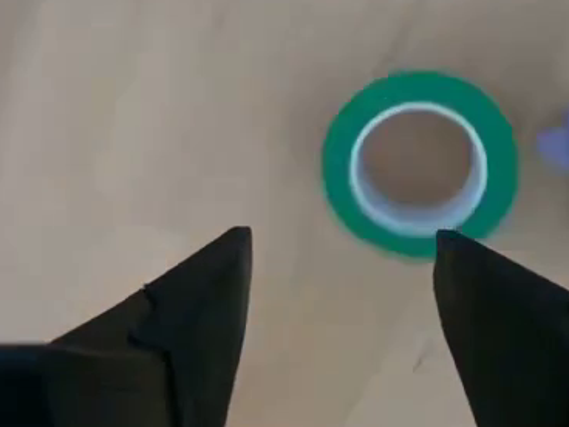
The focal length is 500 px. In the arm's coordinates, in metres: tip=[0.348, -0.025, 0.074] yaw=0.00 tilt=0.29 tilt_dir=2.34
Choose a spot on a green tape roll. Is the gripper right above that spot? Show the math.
Green tape roll: at (398, 226)
Going straight down, the gripper lands at: (360, 197)
Error right in the picture ~ 0.013 m
Error up in the picture ~ -0.009 m
Picture right, in the arm's axes = (cos(yaw), sin(yaw)) = (cos(0.00), sin(0.00)) = (1.000, 0.000)
Picture up, in the arm's axes = (-sin(yaw), cos(yaw)) = (0.000, 1.000)
Move = error right * picture right + error up * picture up = 0.013 * (1.000, 0.000) + (-0.009) * (0.000, 1.000) = (0.013, -0.009) m
Goal = tip + move = (0.348, -0.025) + (0.013, -0.009) = (0.361, -0.034) m
Distance to move = sqrt(0.013**2 + (-0.009)**2) = 0.016 m
Lined up (within 0.02 m)? 0.016 < 0.02, so yes
